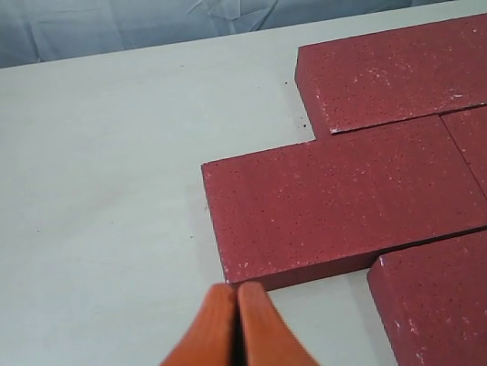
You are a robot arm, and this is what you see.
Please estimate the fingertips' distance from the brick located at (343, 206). Approximately 293 mm.
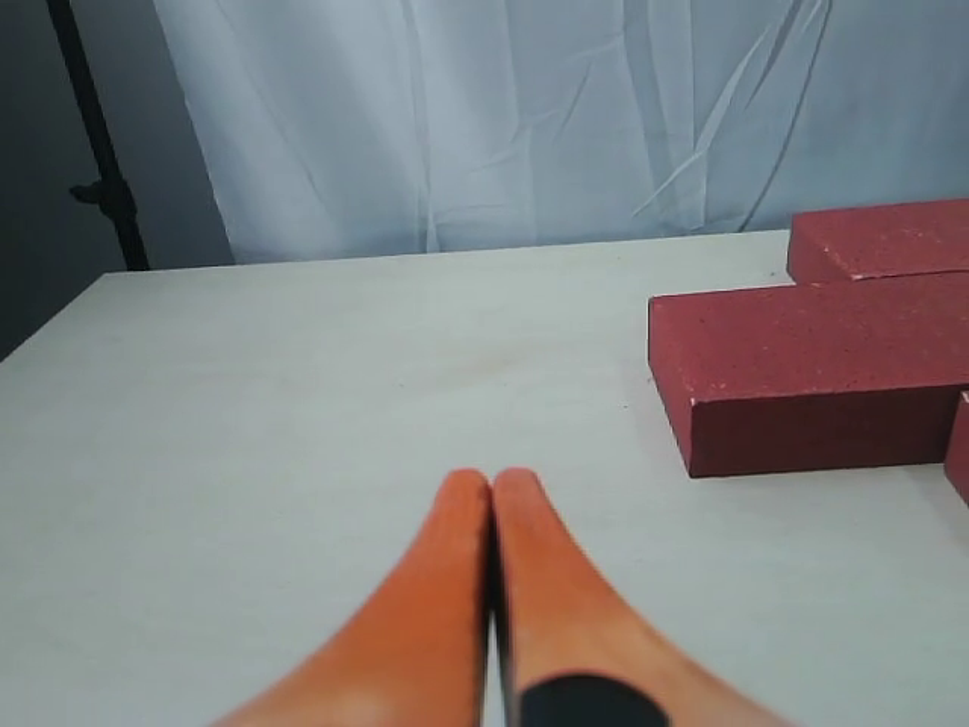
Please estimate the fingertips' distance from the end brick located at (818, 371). Approximately 321 mm.
